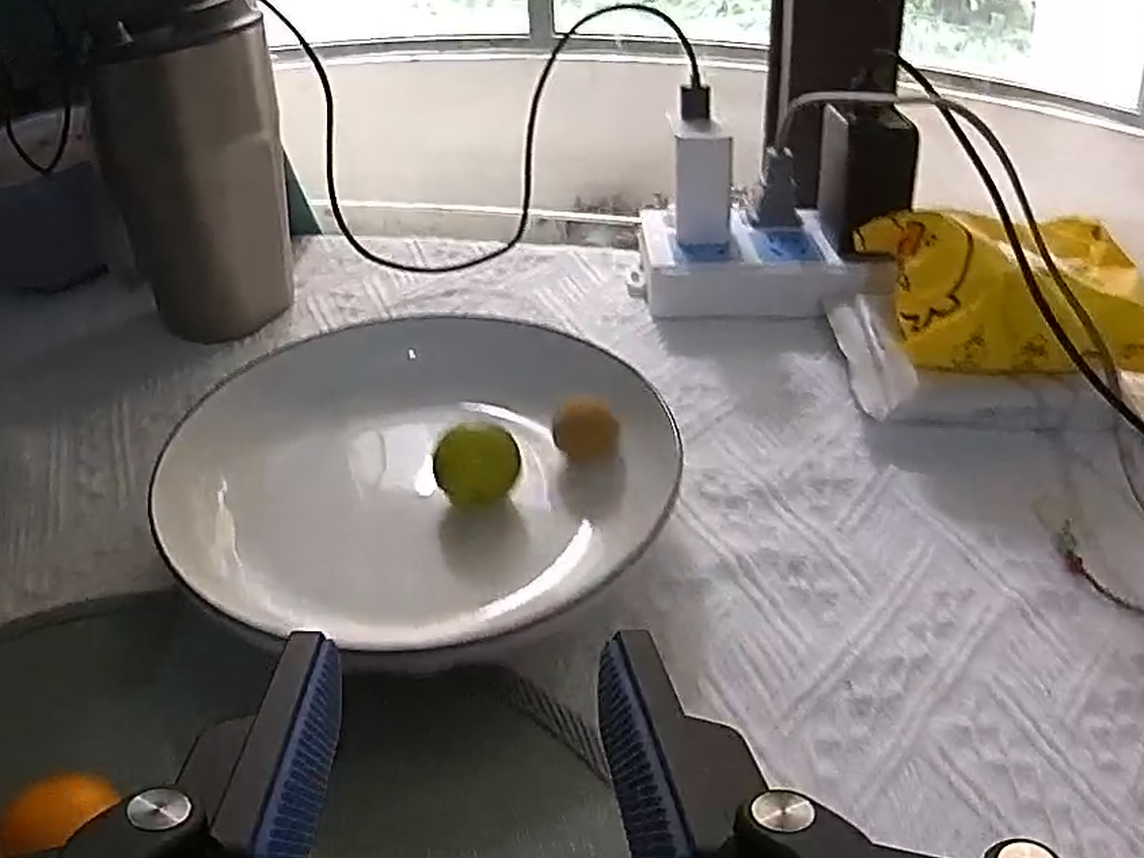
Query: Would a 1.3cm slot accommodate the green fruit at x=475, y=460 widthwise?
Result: nope
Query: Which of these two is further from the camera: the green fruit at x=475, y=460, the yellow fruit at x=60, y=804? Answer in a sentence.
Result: Seen from the camera, of the green fruit at x=475, y=460 and the yellow fruit at x=60, y=804 the further one is the green fruit.
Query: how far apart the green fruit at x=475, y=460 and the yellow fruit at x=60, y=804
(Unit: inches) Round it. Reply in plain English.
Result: Straight-line distance, the green fruit at x=475, y=460 to the yellow fruit at x=60, y=804: 7in.
